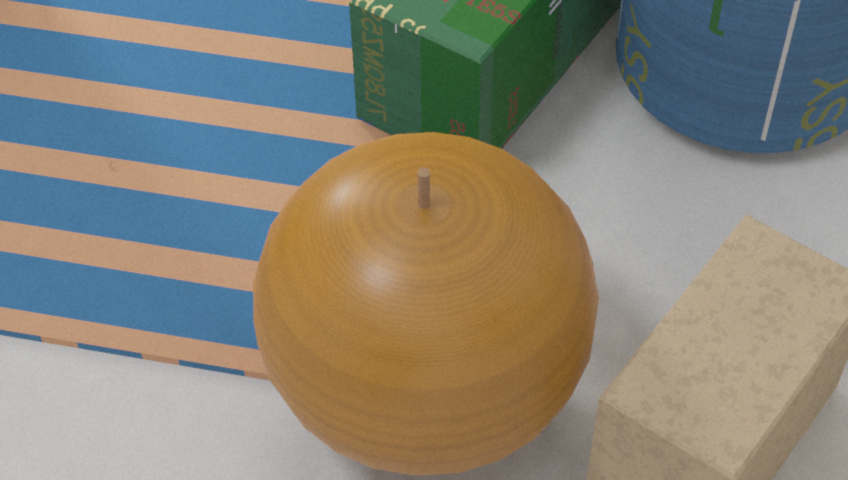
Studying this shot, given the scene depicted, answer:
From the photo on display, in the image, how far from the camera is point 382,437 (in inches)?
12.60

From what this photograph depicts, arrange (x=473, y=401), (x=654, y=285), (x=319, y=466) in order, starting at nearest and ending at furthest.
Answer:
(x=473, y=401)
(x=319, y=466)
(x=654, y=285)

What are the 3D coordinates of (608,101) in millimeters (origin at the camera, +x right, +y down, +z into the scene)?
(51, -39, 433)

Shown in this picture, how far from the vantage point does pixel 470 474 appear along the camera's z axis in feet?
1.189

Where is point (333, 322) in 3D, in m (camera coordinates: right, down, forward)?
(-0.018, 0.017, 0.313)

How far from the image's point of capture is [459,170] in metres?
0.325

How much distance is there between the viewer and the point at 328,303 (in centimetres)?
31.4

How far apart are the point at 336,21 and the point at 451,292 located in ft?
0.527

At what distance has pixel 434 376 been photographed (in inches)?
12.22

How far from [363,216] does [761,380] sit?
90mm

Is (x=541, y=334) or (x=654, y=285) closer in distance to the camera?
(x=541, y=334)

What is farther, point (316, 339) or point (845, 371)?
point (845, 371)

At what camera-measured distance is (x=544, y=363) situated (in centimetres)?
31.9

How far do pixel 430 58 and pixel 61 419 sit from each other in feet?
0.413

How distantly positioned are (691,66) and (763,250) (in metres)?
0.070

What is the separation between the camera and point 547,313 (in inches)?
12.48

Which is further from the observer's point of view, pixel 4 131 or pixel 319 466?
pixel 4 131

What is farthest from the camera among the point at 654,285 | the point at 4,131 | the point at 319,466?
the point at 4,131

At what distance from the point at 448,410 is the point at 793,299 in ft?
0.269

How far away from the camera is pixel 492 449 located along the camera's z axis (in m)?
0.327

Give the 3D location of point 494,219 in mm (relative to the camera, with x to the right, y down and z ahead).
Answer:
(14, -4, 318)

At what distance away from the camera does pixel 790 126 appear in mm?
405

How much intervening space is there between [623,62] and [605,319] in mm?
79
